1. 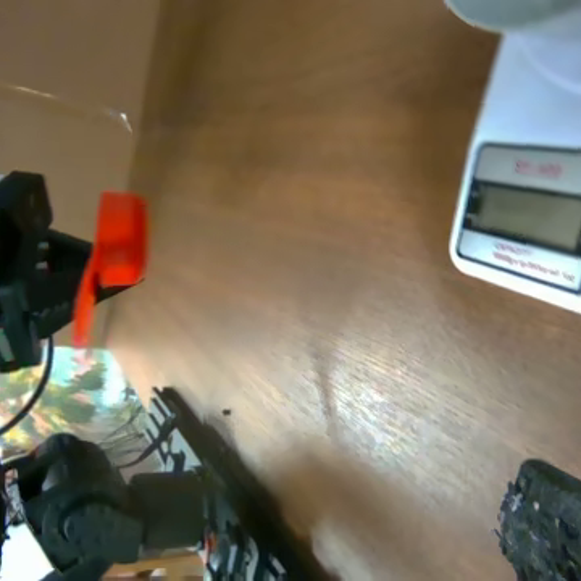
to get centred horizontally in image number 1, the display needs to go left.
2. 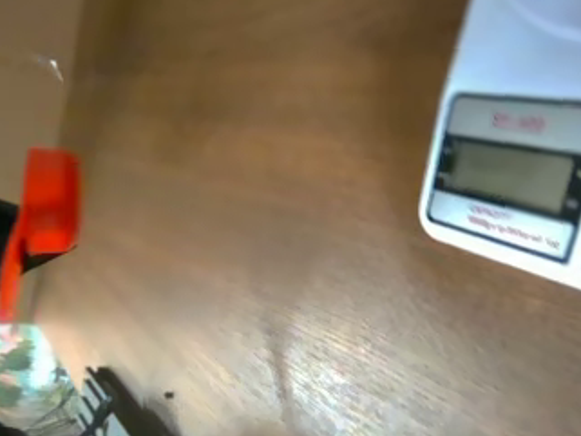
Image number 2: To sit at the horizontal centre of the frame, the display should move left.
